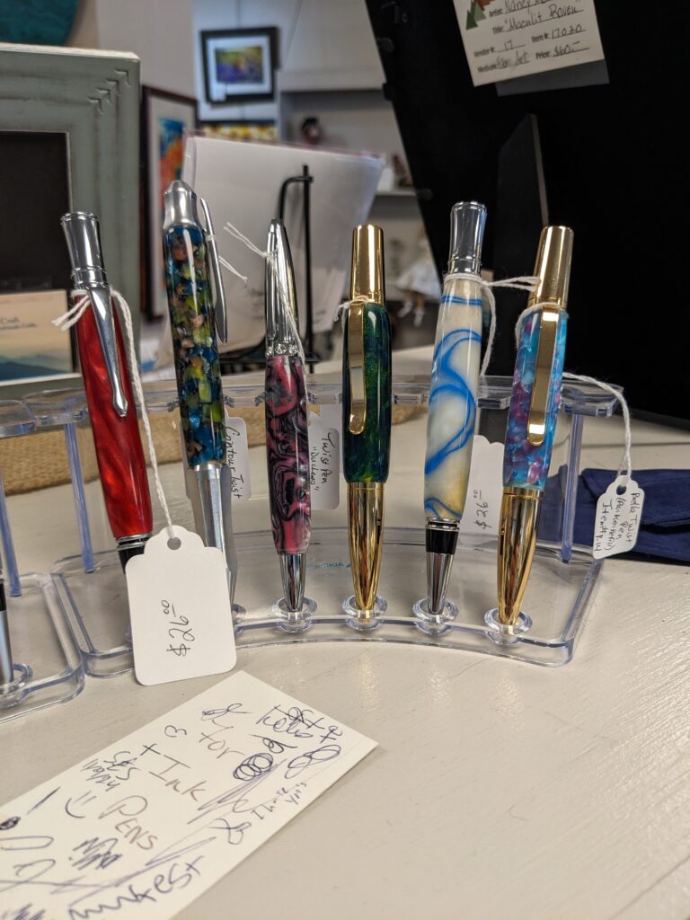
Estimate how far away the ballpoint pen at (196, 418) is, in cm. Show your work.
Edges: (194, 192), (231, 601)
Real span parallel to the image plane: about 13.2 cm
Span in the image = sqrt((231 - 194)^2 + (601 - 192)^2) = 411 px
Focal length: about 720 px
Distance = focal length * real span / span in the image = 720 * 13.2 / 411 = 23.1 cm
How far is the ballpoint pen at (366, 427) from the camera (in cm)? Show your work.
Edges: (368, 224), (366, 630)
Real span parallel to the image plane: about 12.9 cm
Span in the image = sqrt((368 - 366)^2 + (630 - 224)^2) = 406 px
Distance = focal length * real span / span in the image = 720 * 12.9 / 406 = 22.9 cm
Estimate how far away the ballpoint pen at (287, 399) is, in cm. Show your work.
Edges: (279, 221), (294, 624)
Real span parallel to the image plane: about 12.9 cm
Span in the image = sqrt((294 - 279)^2 + (624 - 221)^2) = 403 px
Distance = focal length * real span / span in the image = 720 * 12.9 / 403 = 23.0 cm
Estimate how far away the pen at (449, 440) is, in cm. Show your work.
Edges: (470, 202), (433, 624)
Real span parallel to the image plane: about 13.6 cm
Span in the image = sqrt((470 - 433)^2 + (624 - 202)^2) = 424 px
Distance = focal length * real span / span in the image = 720 * 13.6 / 424 = 23.1 cm
